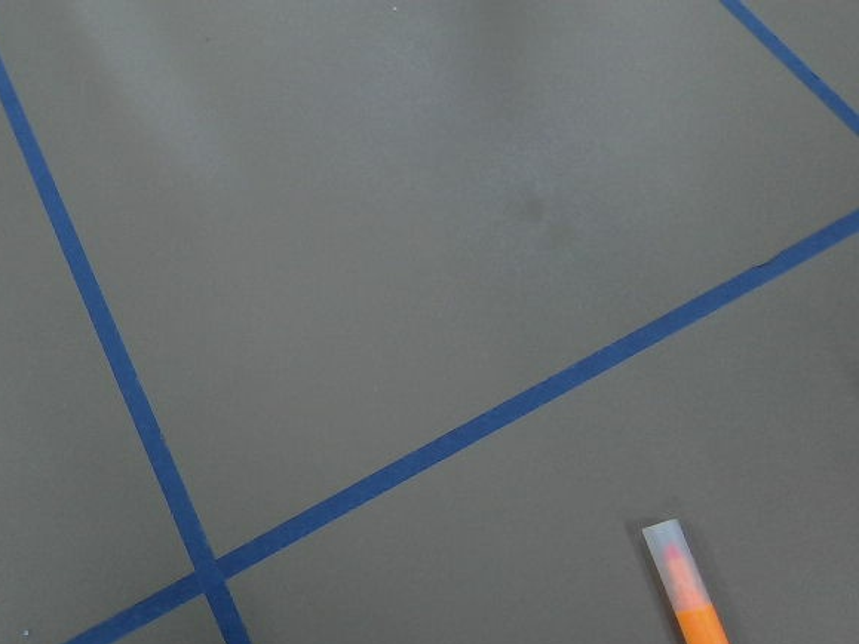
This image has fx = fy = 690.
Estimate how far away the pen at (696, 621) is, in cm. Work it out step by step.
Physical size ≈ 1.5 cm
Endpoints: (680, 627), (715, 614)
Size in pixels = √((715 - 680)² + (627 - 614)²) = 37 px
Distance = focal length · physical size / size in pixels = 690 · 1.5 / 37 = 28.0 cm
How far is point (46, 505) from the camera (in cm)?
32.1
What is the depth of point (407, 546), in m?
0.305
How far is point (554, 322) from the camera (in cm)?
33.9
